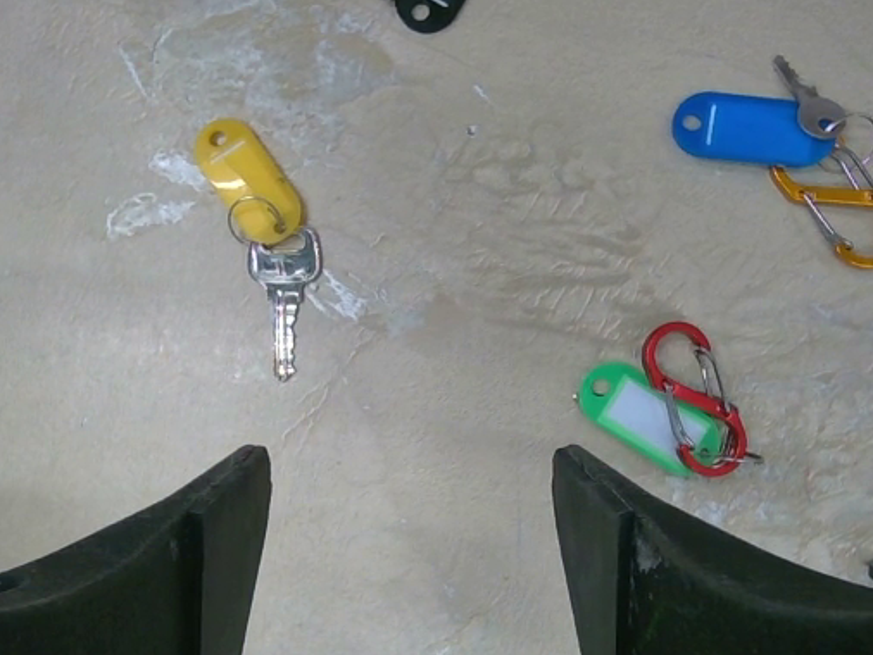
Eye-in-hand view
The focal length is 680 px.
Q: If this photo were printed on clear film and viewed from the back, would the yellow-tagged key at pixel (263, 202) be on the right or left of the red clip?
Options: left | right
A: right
Q: If a pointer landed on the red clip when it was meant for the yellow-tagged key at pixel (263, 202), which direction would correct it, right or left?
Options: right | left
A: left
